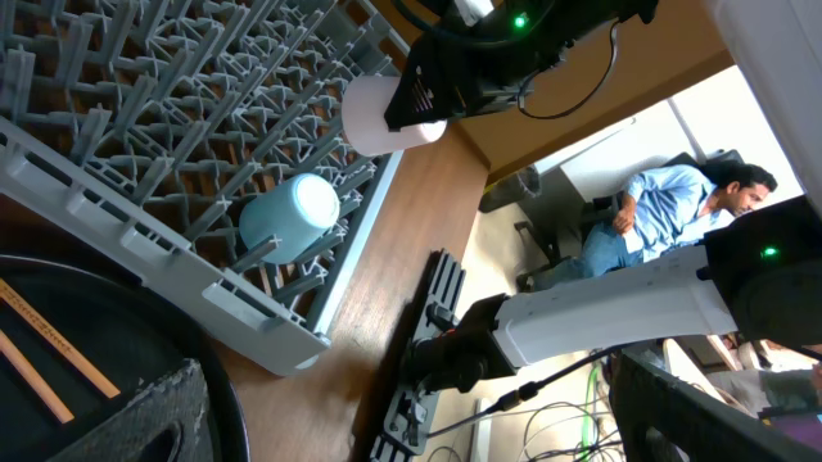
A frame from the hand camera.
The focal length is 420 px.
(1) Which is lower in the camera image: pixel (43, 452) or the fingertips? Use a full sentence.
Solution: In the camera image, pixel (43, 452) appears lower than the fingertips.
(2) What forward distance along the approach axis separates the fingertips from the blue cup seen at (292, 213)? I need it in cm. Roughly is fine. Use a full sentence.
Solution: The along-axis distance from the fingertips to the blue cup seen at (292, 213) works out to 28 centimeters.
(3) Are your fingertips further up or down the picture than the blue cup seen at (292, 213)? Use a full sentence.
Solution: The fingertips are further down in the picture.
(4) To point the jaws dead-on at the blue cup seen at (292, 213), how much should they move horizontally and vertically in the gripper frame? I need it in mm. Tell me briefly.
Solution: Move the gripper 109 millimeters left and 80 millimeters down.
